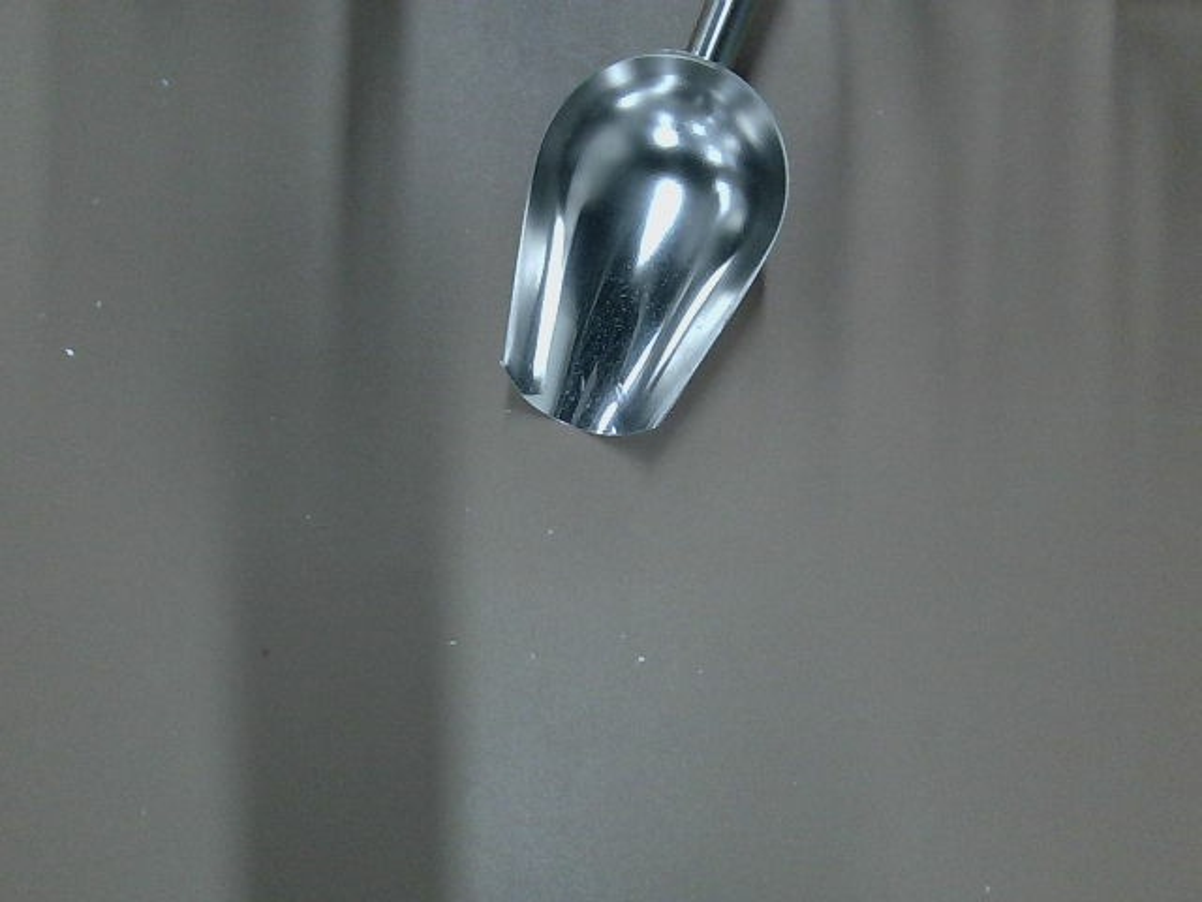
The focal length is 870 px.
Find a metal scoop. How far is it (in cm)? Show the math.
Position in the image: (645, 262)
Endpoints: (530, 187), (776, 239)
Size in the image = sqrt((776 - 530)^2 + (239 - 187)^2) = 251 px
True size: about 10.0 cm
Depth = focal length * true size / size in the image = 870 * 10.0 / 251 = 34.7 cm
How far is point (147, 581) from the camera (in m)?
0.369
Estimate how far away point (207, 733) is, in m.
0.371
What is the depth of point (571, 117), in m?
0.339
